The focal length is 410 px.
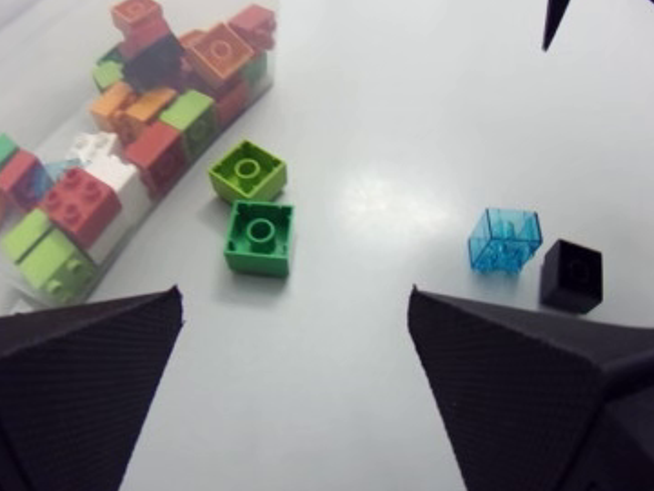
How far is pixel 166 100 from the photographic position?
0.191 m

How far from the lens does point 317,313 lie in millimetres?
205

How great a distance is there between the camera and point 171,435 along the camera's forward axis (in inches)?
6.70

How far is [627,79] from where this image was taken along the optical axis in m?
0.331

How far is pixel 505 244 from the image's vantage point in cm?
19.5

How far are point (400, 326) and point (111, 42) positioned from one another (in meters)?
0.186

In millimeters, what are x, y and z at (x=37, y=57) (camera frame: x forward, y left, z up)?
(103, 98, 61)

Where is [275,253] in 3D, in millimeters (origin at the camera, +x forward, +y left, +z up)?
(213, 27, -4)

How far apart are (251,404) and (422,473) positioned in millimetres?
86

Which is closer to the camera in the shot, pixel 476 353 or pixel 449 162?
pixel 476 353

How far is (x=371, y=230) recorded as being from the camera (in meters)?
0.231

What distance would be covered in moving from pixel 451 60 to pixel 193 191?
0.240 m

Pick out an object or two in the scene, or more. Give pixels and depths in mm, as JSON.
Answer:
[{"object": "lime brick", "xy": [247, 171], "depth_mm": 231}, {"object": "green brick", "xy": [258, 237], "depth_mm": 215}]

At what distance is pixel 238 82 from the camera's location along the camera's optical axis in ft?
0.811

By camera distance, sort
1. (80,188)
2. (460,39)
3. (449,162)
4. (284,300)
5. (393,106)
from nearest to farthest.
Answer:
1. (80,188)
2. (284,300)
3. (449,162)
4. (393,106)
5. (460,39)

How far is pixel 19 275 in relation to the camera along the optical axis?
0.150 metres

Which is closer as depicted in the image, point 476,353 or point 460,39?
point 476,353

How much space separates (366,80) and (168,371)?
24.5cm
